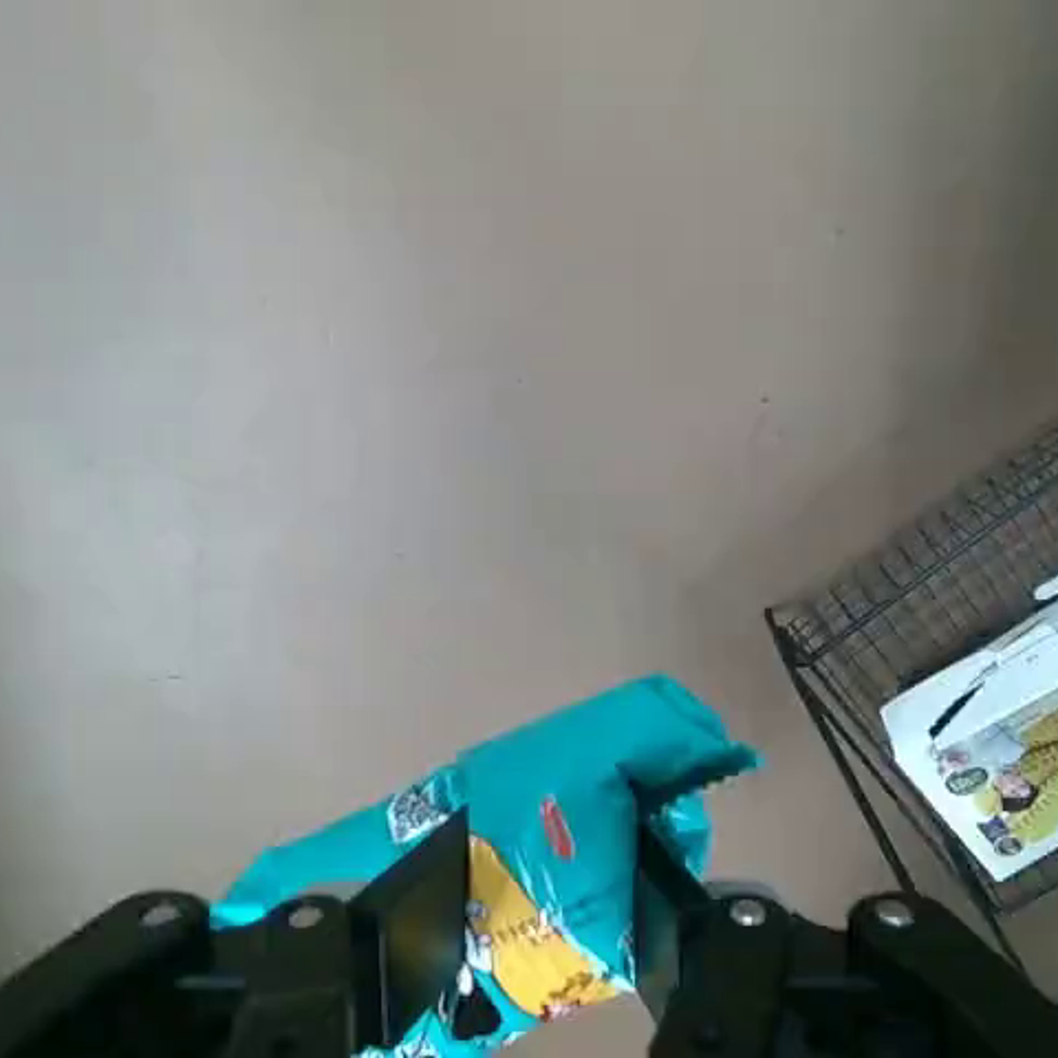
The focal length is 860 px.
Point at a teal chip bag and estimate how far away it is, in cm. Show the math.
Location: (545, 787)
Edges: (448, 765), (572, 1011)
Size in the image = sqrt((572 - 448)^2 + (1011 - 765)^2) = 275 px
Actual size: about 4.5 cm
Distance from the camera = focal length * actual size / size in the image = 860 * 4.5 / 275 = 14.1 cm
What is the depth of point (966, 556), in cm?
42.1
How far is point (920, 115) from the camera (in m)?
0.368
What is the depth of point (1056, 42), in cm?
35.8
